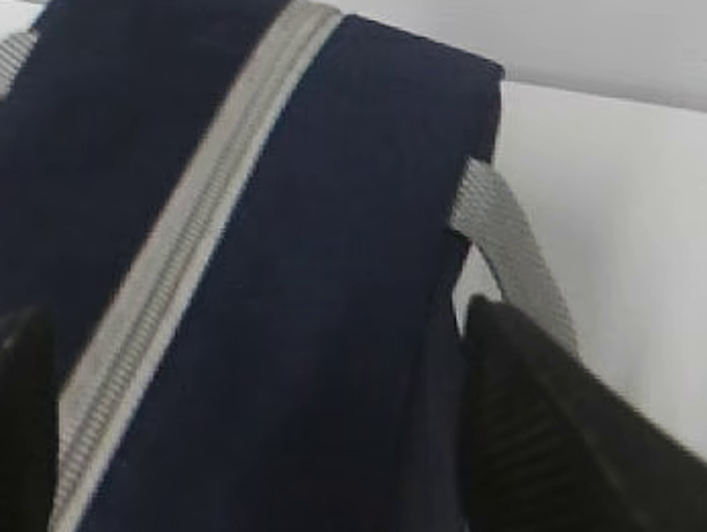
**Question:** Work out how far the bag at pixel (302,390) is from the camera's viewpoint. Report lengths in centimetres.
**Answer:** ~19.9 cm

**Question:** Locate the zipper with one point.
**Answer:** (188,225)

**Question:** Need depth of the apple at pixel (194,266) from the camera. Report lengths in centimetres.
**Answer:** I'd need a view that shows the apple, and this one doesn't.

